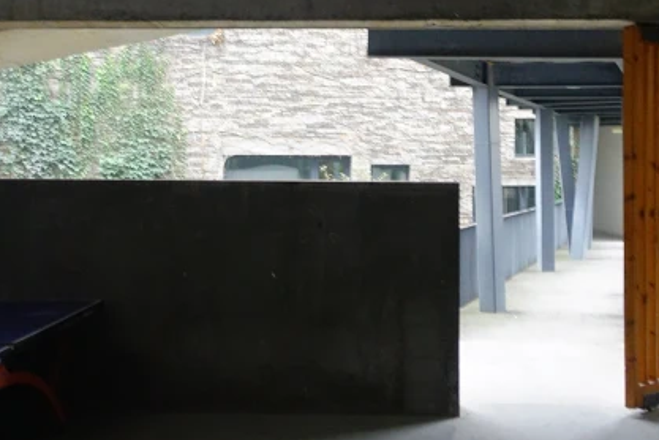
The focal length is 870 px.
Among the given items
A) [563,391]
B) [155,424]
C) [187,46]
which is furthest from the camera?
[187,46]

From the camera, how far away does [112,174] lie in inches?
787

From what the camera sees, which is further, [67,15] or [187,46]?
[187,46]

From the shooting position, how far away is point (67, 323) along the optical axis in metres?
4.84

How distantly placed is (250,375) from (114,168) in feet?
50.4

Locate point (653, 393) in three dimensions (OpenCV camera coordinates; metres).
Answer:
(2.11, 1.12, 5.65)

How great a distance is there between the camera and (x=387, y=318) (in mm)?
5436

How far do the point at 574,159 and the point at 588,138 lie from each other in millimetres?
6303

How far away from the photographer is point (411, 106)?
1917 centimetres

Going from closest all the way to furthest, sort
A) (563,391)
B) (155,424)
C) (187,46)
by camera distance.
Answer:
(155,424) < (563,391) < (187,46)

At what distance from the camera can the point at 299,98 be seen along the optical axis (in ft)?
63.3

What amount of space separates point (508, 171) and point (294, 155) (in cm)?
486

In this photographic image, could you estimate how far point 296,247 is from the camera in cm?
548

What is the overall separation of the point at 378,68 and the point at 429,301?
1440 cm

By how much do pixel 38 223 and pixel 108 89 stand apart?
48.7 feet

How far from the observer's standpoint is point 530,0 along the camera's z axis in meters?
5.41

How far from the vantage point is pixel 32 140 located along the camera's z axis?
63.5ft

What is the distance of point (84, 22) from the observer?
573 centimetres

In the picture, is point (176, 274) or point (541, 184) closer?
point (176, 274)

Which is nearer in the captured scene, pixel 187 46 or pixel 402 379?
pixel 402 379

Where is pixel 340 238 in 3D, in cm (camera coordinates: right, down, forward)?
(7, 11, 545)

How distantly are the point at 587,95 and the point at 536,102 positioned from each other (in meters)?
1.20

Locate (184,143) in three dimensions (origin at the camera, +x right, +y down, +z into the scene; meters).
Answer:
(-3.29, -1.76, 19.90)
